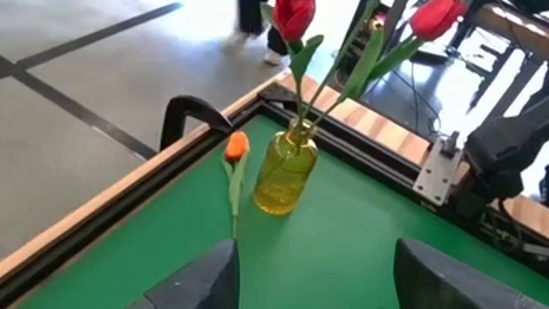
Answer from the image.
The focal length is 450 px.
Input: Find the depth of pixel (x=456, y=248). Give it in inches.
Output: 25.4 inches
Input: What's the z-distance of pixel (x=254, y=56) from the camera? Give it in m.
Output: 2.705 metres
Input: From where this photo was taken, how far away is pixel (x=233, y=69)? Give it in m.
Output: 2.523 metres
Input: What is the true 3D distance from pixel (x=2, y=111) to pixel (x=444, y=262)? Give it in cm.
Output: 204.0 centimetres
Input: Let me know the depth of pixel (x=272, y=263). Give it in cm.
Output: 53.4 centimetres
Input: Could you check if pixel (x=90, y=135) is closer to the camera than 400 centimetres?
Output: yep
